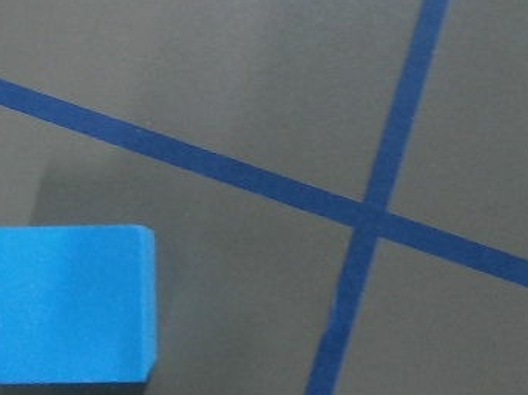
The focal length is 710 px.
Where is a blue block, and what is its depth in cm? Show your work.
Location: (71, 289)
Edges: (70, 227), (70, 381)
Apparent span = 381 - 227 = 154 px
Physical span ~ 4.7 cm
Depth = focal length * physical span / apparent span = 710 * 4.7 / 154 = 21.7 cm
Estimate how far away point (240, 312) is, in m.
0.273
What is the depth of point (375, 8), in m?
0.292
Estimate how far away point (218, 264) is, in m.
0.276
